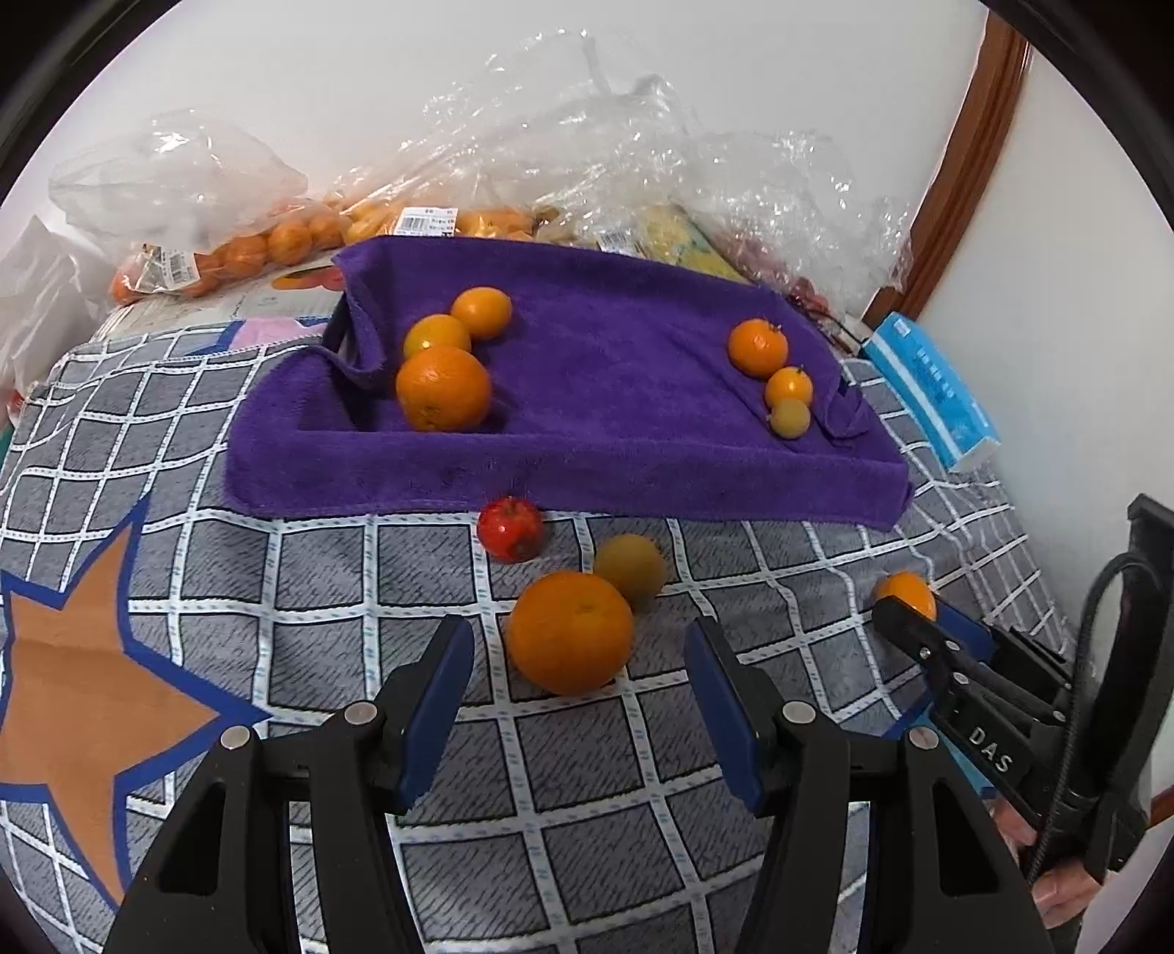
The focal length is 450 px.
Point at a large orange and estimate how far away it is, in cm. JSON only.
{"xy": [569, 630], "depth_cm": 12.9}
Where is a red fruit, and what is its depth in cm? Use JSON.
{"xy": [507, 525], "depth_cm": 15.9}
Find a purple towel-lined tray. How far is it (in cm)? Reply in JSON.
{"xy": [621, 405], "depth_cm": 23.7}
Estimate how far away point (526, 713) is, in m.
0.14
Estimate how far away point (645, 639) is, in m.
0.16
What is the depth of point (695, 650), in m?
0.10
